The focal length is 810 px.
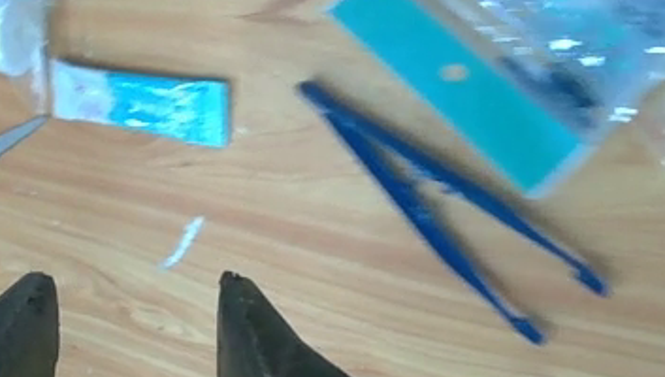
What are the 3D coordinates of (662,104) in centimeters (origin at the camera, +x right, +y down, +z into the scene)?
(8.3, -2.2, 23.3)

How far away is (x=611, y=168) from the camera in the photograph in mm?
243

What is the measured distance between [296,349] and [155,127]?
198 millimetres

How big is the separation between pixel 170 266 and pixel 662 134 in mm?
173

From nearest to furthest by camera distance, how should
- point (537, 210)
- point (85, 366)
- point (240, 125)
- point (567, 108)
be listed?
point (567, 108)
point (537, 210)
point (240, 125)
point (85, 366)

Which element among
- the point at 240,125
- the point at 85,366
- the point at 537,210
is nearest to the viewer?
the point at 537,210

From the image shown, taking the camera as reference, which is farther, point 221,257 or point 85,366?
point 85,366

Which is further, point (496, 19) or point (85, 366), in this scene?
point (85, 366)

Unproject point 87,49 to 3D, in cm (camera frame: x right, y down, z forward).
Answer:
(-9.2, -5.3, 29.4)

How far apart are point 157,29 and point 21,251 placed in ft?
0.422

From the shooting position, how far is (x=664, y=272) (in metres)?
0.247

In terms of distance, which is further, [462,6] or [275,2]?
[275,2]

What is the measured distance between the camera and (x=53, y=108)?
30.8 cm

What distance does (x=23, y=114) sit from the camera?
0.316 metres

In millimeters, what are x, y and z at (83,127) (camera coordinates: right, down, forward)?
(-98, -24, 306)

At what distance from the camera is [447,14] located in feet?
0.770

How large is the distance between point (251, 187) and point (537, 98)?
0.344ft

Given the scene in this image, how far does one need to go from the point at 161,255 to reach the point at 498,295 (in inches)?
4.94

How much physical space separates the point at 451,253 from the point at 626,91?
0.071 m

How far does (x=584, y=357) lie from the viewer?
0.263 meters

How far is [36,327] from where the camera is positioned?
4.49 inches

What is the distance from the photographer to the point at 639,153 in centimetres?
23.9

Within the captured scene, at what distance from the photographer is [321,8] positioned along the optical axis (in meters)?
0.258
